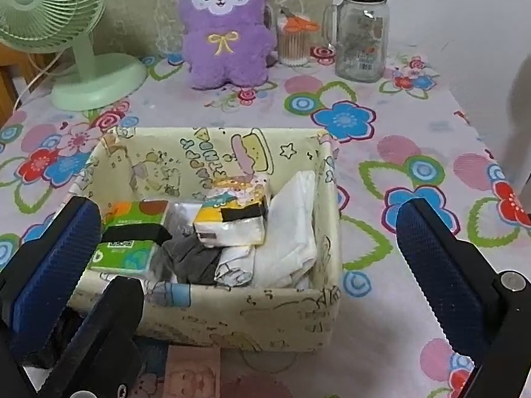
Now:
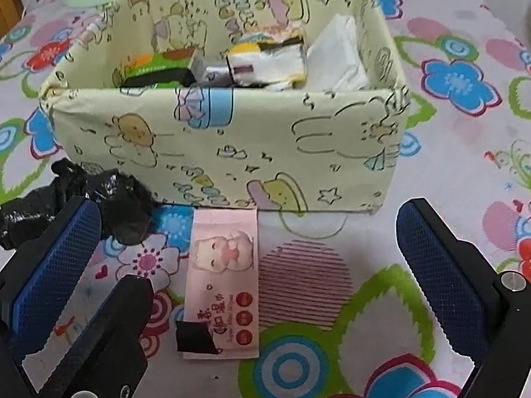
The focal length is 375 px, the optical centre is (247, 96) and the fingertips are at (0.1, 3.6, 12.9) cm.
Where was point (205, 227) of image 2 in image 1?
[177, 361]
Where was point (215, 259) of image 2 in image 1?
[184, 388]
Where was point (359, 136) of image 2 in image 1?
[297, 317]
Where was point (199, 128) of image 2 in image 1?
[165, 306]
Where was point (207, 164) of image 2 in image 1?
[175, 323]
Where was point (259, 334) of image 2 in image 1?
out of view
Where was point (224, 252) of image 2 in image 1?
[192, 383]
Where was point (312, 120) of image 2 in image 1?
[256, 310]
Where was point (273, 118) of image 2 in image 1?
[224, 307]
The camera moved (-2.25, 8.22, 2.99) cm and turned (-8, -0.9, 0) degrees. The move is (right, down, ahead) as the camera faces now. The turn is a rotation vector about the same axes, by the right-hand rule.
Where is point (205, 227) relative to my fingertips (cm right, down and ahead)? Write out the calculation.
In image 1: (177, 361)
Lens distortion: too large to triangulate
Depth: about 21.7 cm
Right of the camera: about -2.6 cm
Down from the camera: about 8.0 cm
Offset = (right, down, depth) - fingertips = (-2.6, 8.0, 21.7) - (0.1, 3.6, 12.9) = (-2.7, 4.4, 8.8) cm
If I closed now, would that point be between the fingertips? no
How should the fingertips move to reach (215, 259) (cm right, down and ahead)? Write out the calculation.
In image 1: (184, 388)
Lens distortion: too large to triangulate
Depth: about 19.8 cm
Right of the camera: about -1.9 cm
Down from the camera: about 9.2 cm
Offset = (right, down, depth) - fingertips = (-1.9, 9.2, 19.8) - (0.1, 3.6, 12.9) = (-2.0, 5.6, 6.9) cm
If I closed now, would that point be between the fingertips? no
